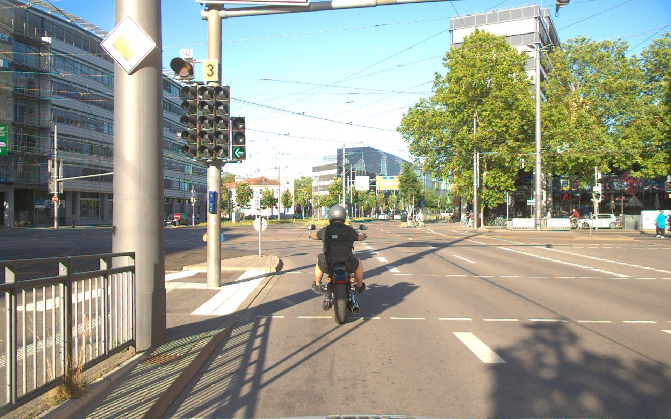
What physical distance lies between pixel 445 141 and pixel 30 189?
49402mm

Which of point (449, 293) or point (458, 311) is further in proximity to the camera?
point (449, 293)

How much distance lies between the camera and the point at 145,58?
5803mm

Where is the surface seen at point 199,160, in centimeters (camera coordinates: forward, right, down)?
(1095, -275, -84)

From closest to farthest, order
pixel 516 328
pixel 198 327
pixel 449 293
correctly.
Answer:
pixel 198 327
pixel 516 328
pixel 449 293

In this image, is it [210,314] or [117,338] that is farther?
[210,314]

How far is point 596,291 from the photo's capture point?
38.0 ft

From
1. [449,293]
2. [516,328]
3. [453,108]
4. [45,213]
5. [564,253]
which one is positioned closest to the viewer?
[516,328]

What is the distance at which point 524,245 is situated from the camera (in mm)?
25665

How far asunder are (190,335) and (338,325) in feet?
6.58

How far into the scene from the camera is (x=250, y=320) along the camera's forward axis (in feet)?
25.9

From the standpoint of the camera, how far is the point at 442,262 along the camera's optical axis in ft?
57.4

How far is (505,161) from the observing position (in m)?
62.2

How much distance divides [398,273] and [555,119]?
50795 millimetres

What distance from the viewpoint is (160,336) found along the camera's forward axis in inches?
234

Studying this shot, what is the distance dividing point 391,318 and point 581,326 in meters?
2.64

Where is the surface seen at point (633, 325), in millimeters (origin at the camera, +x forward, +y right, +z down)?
(7942, 4123, 1601)

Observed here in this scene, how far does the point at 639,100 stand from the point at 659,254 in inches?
1731

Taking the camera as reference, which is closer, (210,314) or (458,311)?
(210,314)

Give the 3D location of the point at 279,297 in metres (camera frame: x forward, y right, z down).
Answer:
(10.07, -1.11, 1.55)

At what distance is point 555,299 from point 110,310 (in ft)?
26.8

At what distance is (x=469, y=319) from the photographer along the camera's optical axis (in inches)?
324

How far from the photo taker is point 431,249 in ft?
75.8
